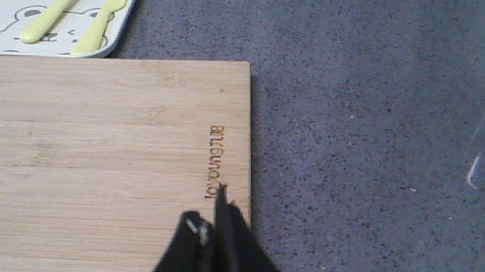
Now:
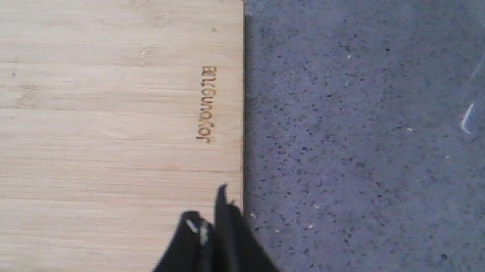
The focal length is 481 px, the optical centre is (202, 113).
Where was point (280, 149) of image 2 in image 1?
[286, 208]
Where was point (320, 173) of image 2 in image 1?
[326, 234]
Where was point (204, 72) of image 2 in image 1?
[212, 132]
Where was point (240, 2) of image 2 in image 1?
[246, 63]
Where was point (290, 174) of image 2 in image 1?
[296, 234]
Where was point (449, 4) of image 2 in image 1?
[447, 66]
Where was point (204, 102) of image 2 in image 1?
[212, 161]
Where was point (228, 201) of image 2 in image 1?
hidden
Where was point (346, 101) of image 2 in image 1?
[350, 161]
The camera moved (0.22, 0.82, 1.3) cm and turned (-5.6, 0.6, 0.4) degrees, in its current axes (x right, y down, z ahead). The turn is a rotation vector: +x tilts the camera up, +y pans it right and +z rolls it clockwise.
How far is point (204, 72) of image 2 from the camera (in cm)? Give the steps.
Same point in image 1: (212, 132)
Lens distortion: small
With the camera's turn undone = (212, 132) rotated by (5.6, -0.6, -0.4) degrees = (207, 85)
Parallax in y = 85 - 72 = 13 px
Pixels from centre = 85 - 113 = -28 px
Depth = (focal length * move down - pixels from centre * move ahead) / parallax = (481 * 0.82 - (-28) * 1.3) / 13 = (394.42 - (-36.4)) / 13 = 430.82 / 13 = 33.1 cm
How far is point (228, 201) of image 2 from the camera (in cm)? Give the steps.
Same point in image 1: hidden, so can't triangulate
Estimated depth ~ 26.1 cm
